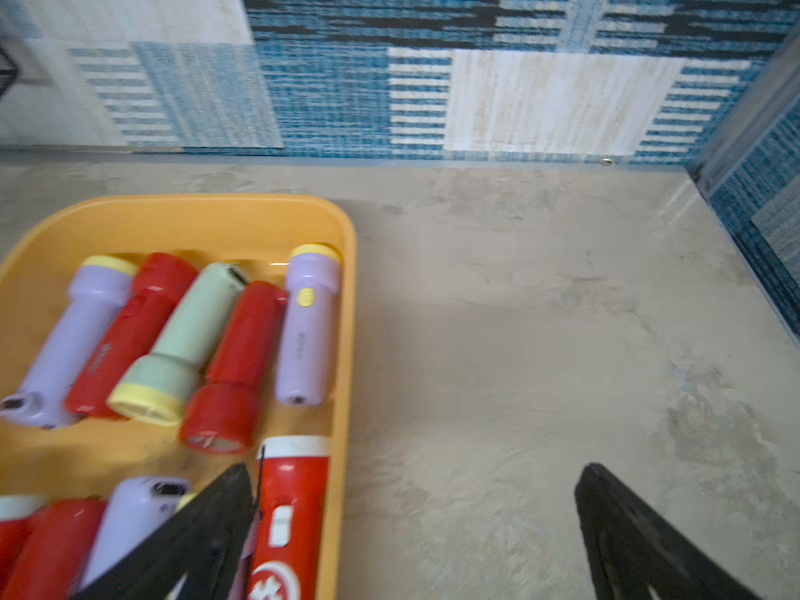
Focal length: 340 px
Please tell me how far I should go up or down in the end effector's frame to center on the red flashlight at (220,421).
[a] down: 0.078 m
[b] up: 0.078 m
a
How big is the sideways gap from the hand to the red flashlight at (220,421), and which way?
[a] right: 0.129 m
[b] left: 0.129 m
b
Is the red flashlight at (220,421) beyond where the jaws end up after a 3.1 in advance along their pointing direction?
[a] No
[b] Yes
b
